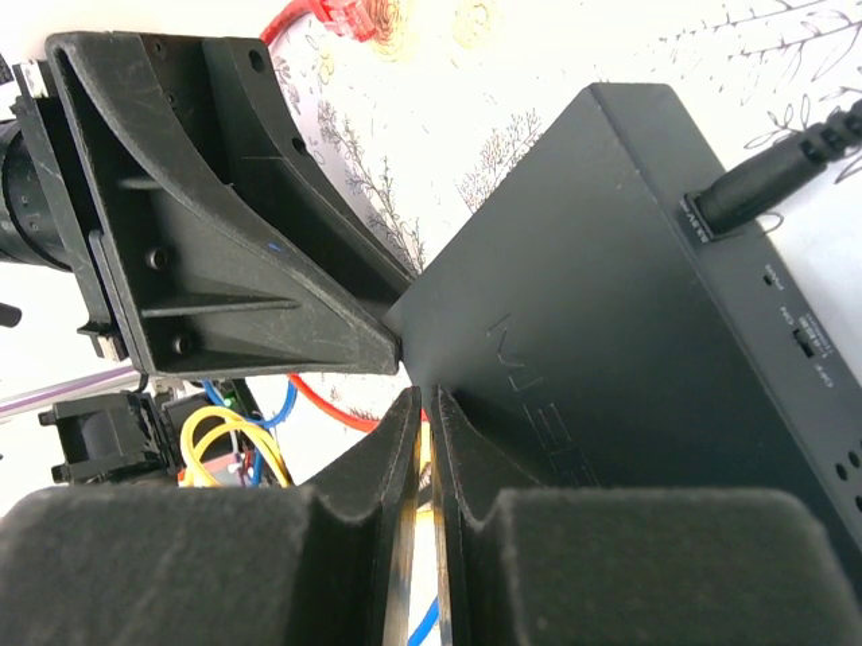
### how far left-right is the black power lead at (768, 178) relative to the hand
right: 2 inches

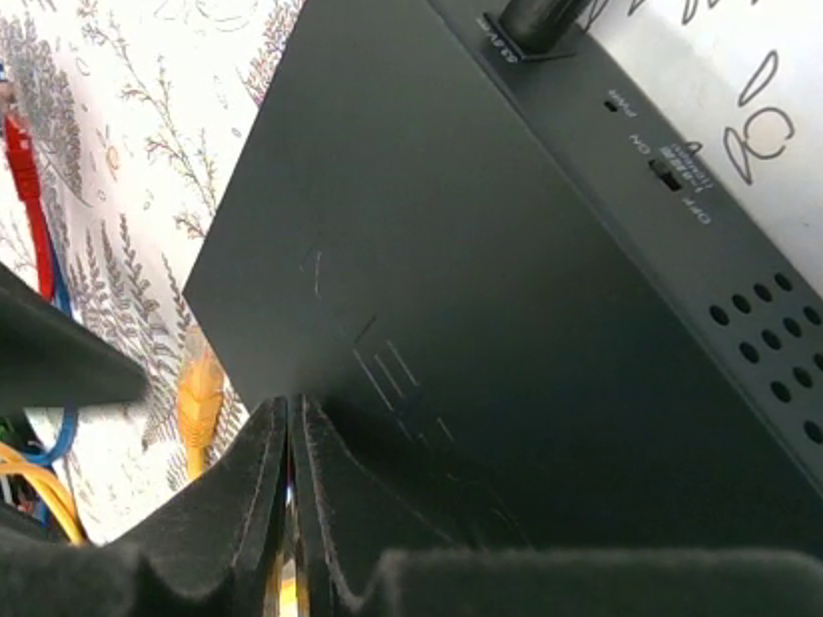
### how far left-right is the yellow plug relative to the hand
left: 1 inch

